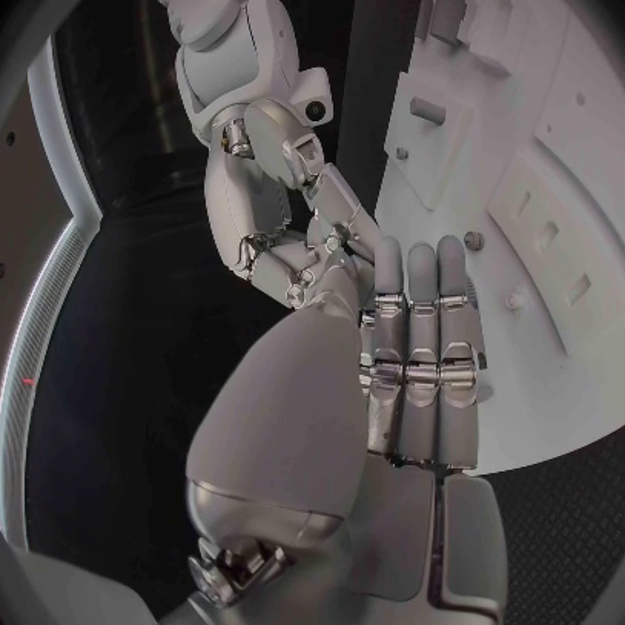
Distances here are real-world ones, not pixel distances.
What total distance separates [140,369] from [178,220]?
2.554 ft

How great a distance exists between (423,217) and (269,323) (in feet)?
2.320

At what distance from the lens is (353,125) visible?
41.6cm

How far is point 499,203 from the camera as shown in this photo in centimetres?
12.0

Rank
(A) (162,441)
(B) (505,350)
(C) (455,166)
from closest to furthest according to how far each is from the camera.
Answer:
(B) (505,350), (C) (455,166), (A) (162,441)

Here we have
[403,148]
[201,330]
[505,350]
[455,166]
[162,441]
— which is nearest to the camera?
[505,350]

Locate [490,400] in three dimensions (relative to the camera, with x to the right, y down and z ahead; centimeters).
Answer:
(16.6, 6.3, 14.4)

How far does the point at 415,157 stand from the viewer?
21.5 cm

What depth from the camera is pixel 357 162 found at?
1.433 feet

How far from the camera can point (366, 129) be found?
0.367 m

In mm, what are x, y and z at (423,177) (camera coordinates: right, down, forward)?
(129, -131, 209)

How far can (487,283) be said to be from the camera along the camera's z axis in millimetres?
148

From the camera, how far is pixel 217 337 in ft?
2.676

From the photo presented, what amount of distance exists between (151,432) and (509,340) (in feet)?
3.214

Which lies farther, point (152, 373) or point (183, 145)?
point (183, 145)

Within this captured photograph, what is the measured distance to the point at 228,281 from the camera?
0.944 metres

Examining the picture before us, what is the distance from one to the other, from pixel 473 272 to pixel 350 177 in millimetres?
405

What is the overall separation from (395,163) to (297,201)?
3.038ft

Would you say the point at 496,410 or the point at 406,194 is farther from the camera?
the point at 406,194

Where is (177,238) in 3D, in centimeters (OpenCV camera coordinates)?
(-78.6, -35.1, 105.5)

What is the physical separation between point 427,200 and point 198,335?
878 millimetres

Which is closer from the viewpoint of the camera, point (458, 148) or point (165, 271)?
point (458, 148)

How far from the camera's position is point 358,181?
44.6cm
